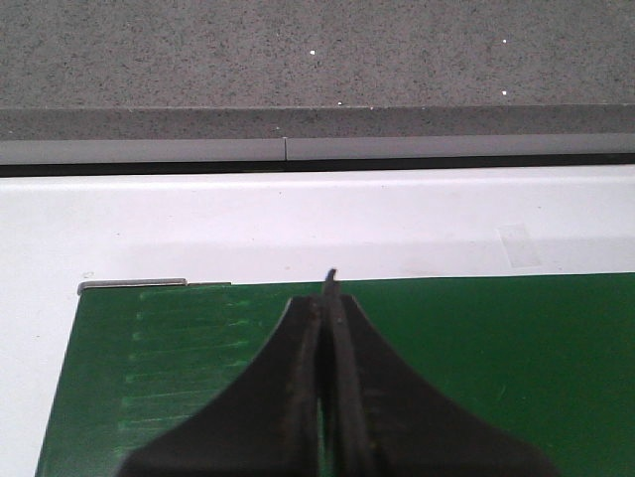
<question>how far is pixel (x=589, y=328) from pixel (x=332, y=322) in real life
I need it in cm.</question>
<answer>around 32.9 cm</answer>
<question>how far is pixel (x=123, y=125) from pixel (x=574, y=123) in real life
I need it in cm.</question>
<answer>around 42.8 cm</answer>
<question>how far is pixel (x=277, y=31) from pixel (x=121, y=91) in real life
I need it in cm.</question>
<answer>around 16.9 cm</answer>
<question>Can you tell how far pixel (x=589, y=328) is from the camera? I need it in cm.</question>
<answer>around 35.6 cm</answer>
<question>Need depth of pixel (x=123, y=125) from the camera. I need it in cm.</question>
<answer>around 44.7 cm</answer>
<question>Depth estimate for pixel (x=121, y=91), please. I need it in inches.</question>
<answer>around 17.5 in</answer>
